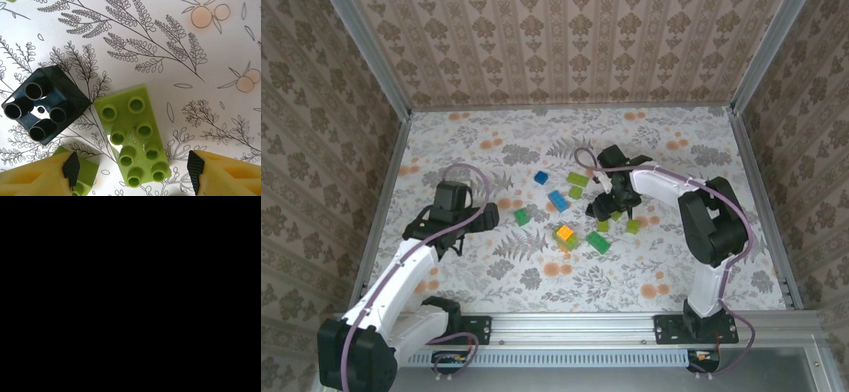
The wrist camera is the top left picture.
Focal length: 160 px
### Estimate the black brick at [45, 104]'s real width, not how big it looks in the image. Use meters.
Roughly 0.036 meters.

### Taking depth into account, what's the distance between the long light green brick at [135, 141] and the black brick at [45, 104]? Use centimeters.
Roughly 5.4 centimeters.

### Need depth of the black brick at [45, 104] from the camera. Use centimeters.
Roughly 8.2 centimeters.

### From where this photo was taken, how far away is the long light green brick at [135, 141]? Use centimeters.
Roughly 9.6 centimeters.

